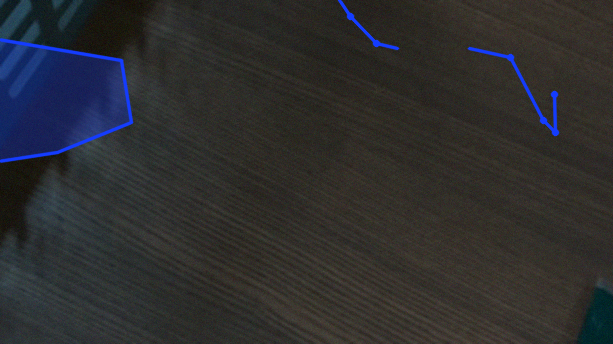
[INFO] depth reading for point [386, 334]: 323 mm
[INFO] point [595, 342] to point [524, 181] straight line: 84 mm
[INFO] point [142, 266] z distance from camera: 319 mm
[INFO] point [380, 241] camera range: 335 mm
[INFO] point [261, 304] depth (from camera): 321 mm
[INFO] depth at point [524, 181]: 352 mm
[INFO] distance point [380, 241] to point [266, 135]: 78 mm
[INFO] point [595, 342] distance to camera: 330 mm
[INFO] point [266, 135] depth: 343 mm
